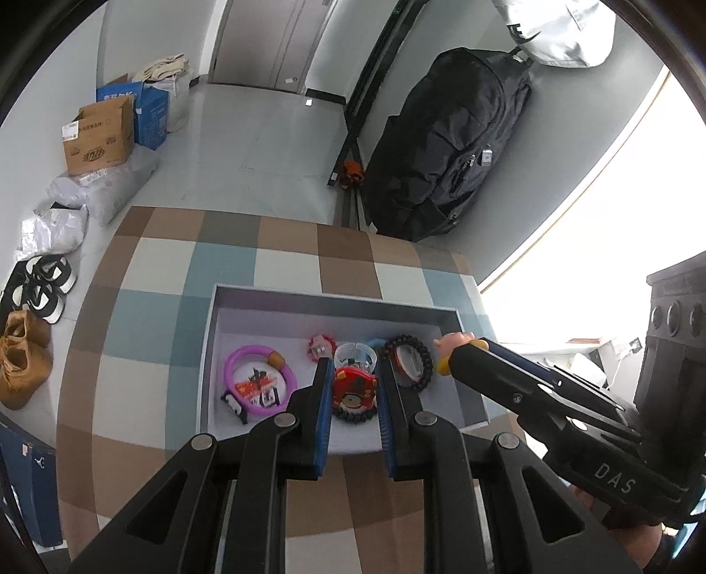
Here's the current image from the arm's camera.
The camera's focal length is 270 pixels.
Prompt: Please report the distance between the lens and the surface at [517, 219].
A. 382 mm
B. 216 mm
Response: A

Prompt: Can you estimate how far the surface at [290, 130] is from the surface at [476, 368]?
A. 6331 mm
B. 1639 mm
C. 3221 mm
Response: B

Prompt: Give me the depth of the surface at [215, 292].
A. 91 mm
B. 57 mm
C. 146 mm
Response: C

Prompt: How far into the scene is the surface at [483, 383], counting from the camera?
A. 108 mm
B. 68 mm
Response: A

